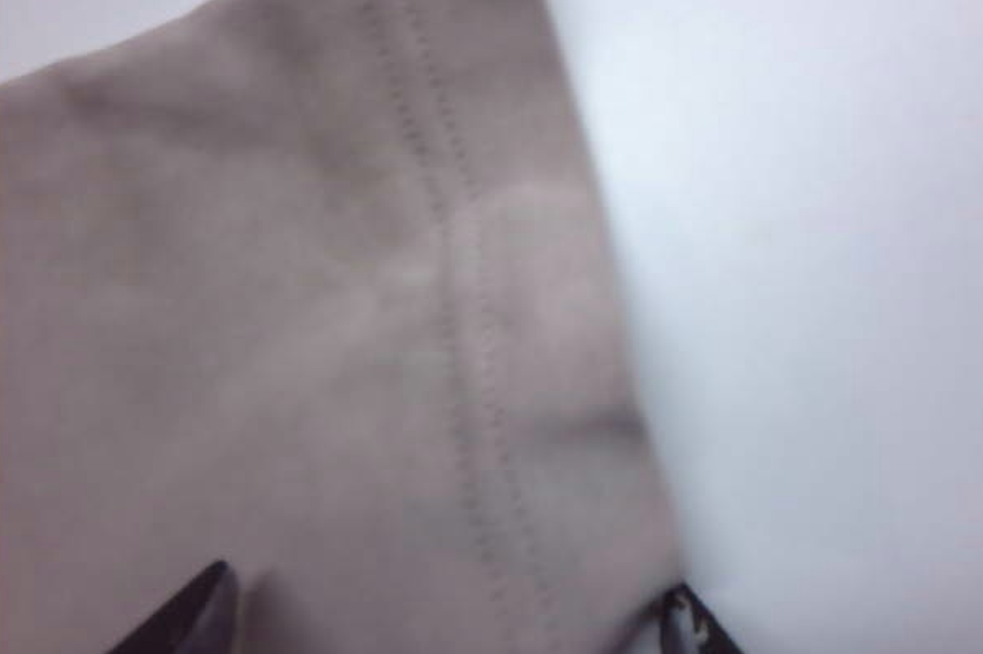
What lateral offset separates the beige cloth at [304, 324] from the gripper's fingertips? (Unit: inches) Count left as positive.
1.0

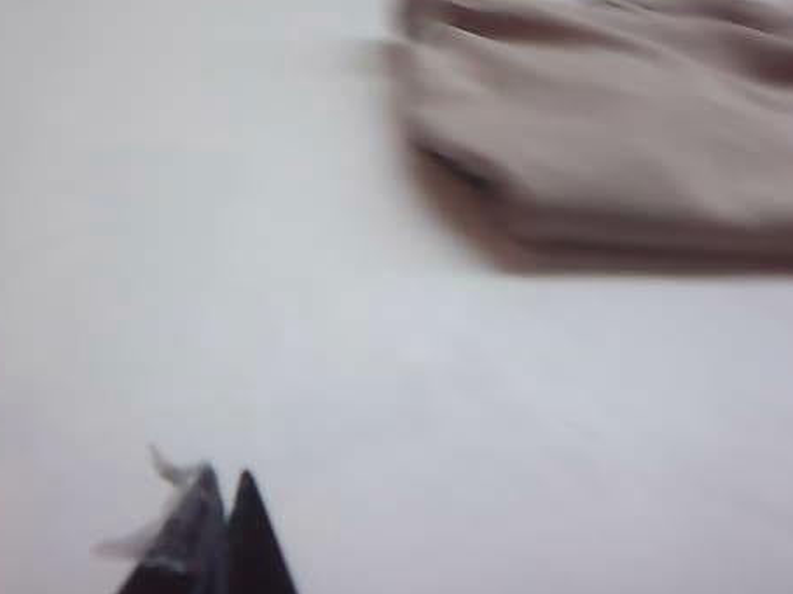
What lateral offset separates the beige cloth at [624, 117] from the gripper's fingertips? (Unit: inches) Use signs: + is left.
-6.5

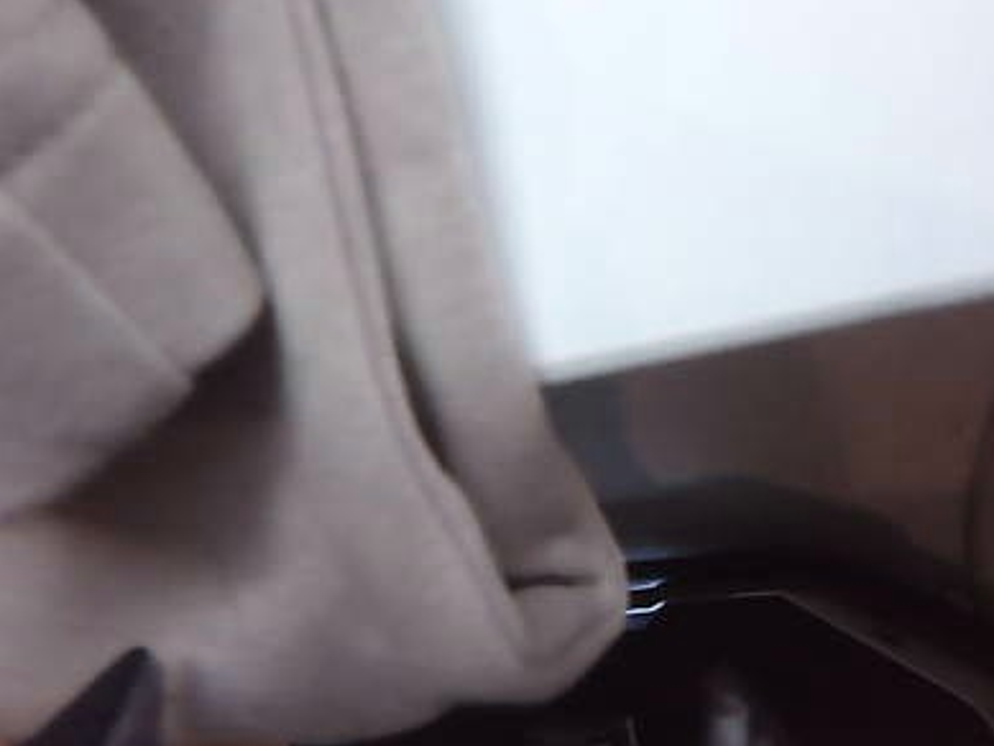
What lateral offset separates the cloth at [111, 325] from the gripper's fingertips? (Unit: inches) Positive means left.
0.8

